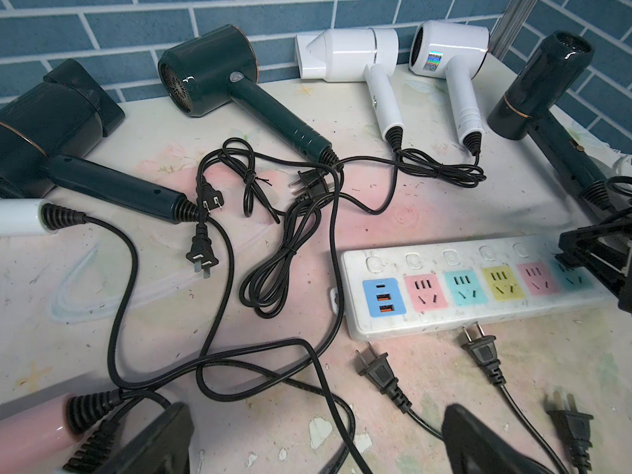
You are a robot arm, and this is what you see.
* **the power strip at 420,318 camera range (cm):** 22.6
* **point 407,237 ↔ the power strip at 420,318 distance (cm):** 10.6
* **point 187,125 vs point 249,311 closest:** point 249,311
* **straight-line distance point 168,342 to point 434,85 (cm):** 54.0
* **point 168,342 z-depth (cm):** 22.5
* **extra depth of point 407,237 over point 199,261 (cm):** 7.4
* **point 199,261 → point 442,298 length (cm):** 22.0
